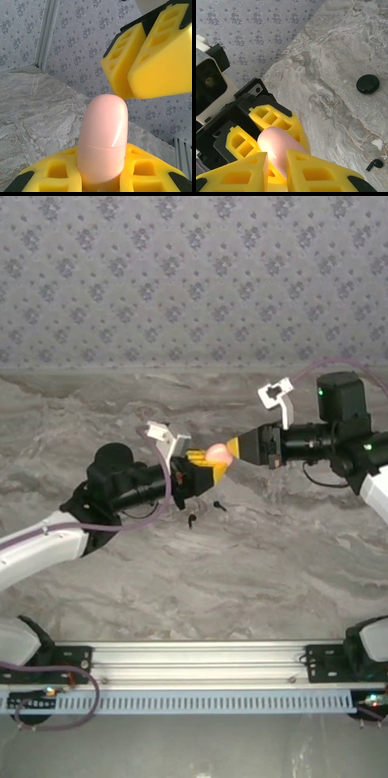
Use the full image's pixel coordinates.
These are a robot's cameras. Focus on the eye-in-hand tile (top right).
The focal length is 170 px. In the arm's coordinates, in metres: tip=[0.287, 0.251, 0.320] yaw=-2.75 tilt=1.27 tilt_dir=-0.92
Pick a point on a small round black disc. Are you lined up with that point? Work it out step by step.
Small round black disc: pixel (368, 83)
Spot straight below the gripper: (279, 159)
Gap right in the picture: about 0.046 m
Gap up in the picture: about 0.236 m
Picture right, in the arm's axes = (cos(yaw), sin(yaw)) = (cos(-2.75), sin(-2.75)) = (-0.924, -0.382)
Picture up, in the arm's axes = (-sin(yaw), cos(yaw)) = (0.382, -0.924)
Move = gap right * picture right + gap up * picture up = 0.046 * (-0.924, -0.382) + 0.236 * (0.382, -0.924) = (0.048, -0.236) m
Target = tip + move = (0.287, 0.251) + (0.048, -0.236) = (0.335, 0.015) m
Length of the move = sqrt(0.048^2 + (-0.236)^2) = 0.241 m
Lined up (within 0.02 m)? 0.241 >= 0.02, so no
